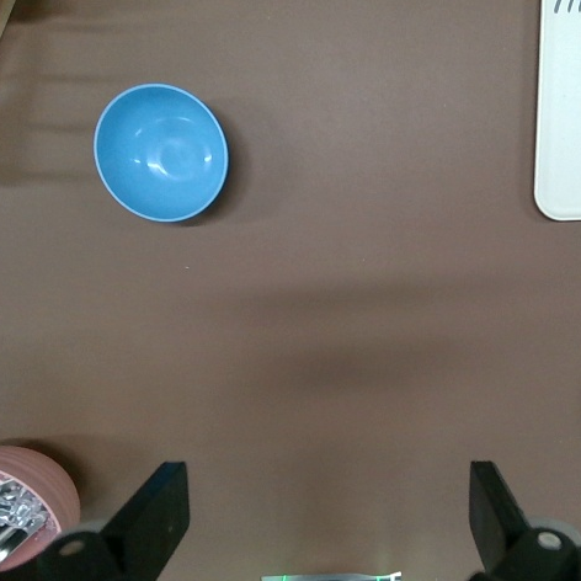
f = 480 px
**If the pink container at pixel <0, 463> were pushed a little toward the left edge of the frame, would it get farther from the centre?
[A] yes
[B] no**
A

**Would the centre of the photo get closer to the pink container at pixel <0, 463> if the pink container at pixel <0, 463> were nudged slightly leftward?
[A] no
[B] yes**
A

**Facing the lens head-on, would the blue bowl at pixel <161, 149> be off to your right or left?
[A] right
[B] left**
A

